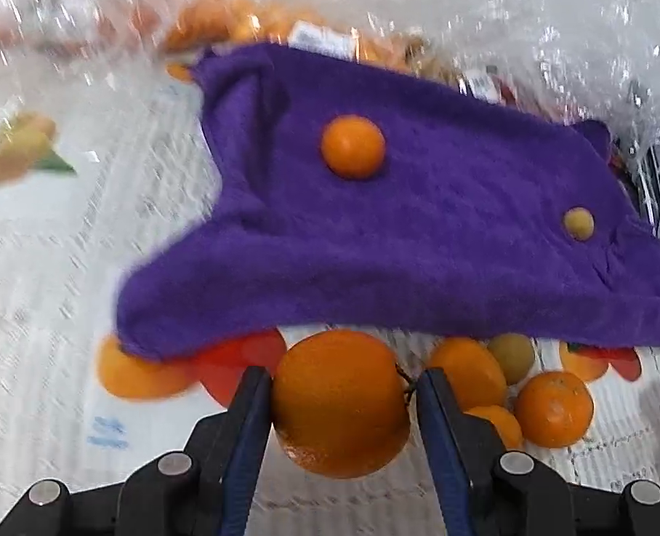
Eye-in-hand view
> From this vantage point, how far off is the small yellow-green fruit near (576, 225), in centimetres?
roughly 30.9cm
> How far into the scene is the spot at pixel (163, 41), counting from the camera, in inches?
roughly 11.8in
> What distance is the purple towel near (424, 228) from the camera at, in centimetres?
roughly 27.1cm
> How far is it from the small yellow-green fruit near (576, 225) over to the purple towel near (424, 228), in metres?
roughly 0.139m
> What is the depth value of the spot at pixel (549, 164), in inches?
roughly 14.9in
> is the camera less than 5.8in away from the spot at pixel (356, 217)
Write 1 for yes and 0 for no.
0
